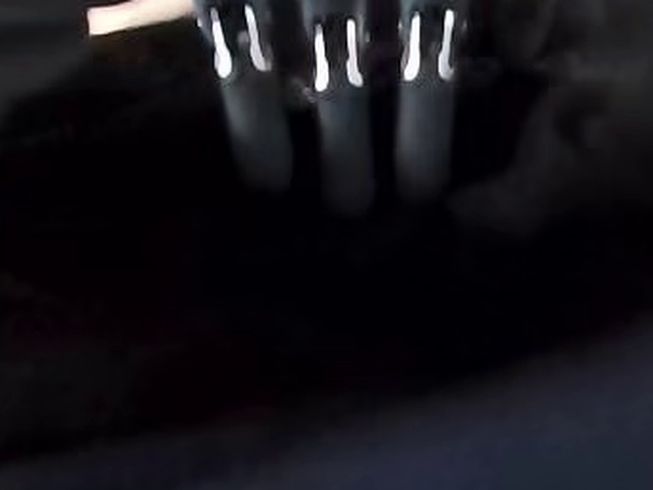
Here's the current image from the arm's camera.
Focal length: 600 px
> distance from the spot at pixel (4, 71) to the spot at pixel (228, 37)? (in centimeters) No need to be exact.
about 3cm
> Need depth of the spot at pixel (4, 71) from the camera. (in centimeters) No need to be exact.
about 8cm
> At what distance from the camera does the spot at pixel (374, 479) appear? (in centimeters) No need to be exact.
about 10cm
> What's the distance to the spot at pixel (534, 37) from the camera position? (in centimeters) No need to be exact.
about 12cm
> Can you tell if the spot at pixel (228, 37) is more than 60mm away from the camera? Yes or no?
yes
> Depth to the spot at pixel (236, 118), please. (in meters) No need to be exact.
about 0.11m
